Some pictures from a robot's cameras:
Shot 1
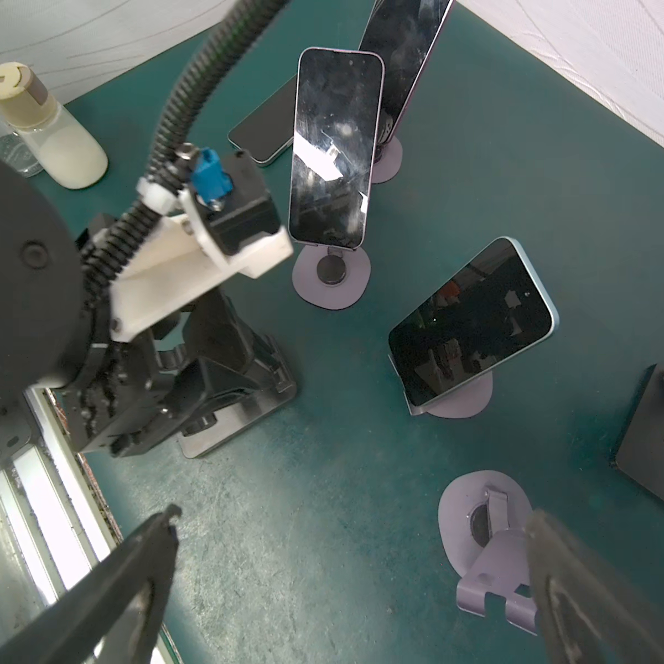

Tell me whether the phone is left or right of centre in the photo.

right

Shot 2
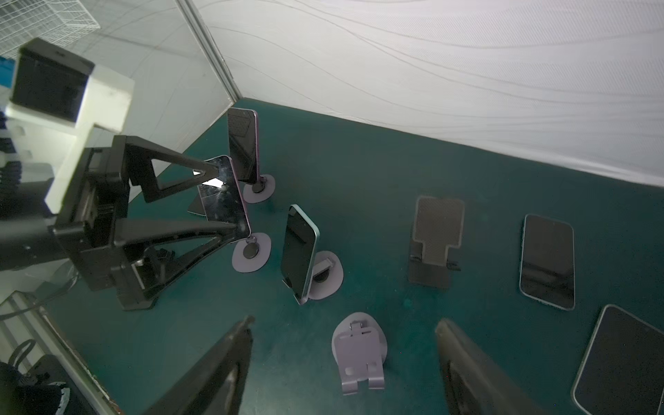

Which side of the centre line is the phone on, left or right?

right

